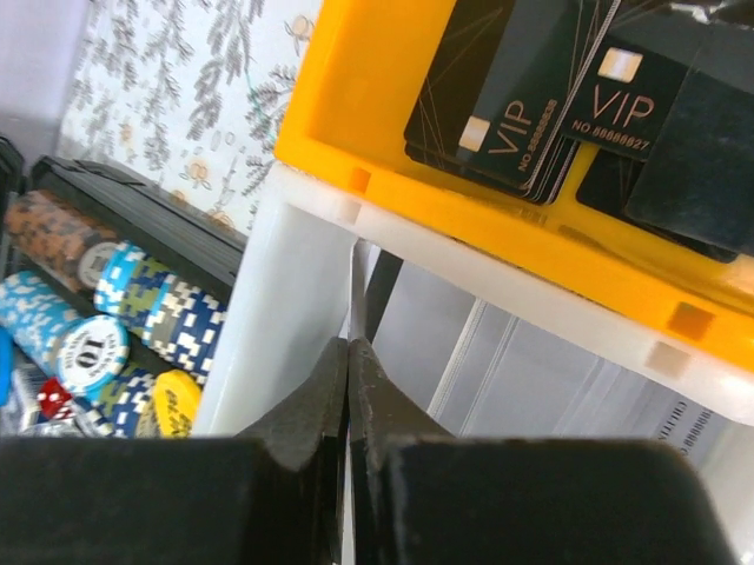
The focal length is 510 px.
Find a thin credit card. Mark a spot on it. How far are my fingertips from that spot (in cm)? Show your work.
Where the fingertips would meet: at (349, 351), depth ~ 14.9 cm
Thin credit card: at (515, 50), depth ~ 17.9 cm
Forward = object depth - fingertip depth = 17.9 - 14.9 = 3.0 cm
Right of the fingertips ~ 5.8 cm
Down from the fingertips ~ -10.3 cm
Total distance = sqrt(forward**2 + right**2 + down**2) = sqrt(3.0**2 + 5.8**2 + (-10.3)**2) = 12.2 cm
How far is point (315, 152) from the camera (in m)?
0.153
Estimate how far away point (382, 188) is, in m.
0.142
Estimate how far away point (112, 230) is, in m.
0.256
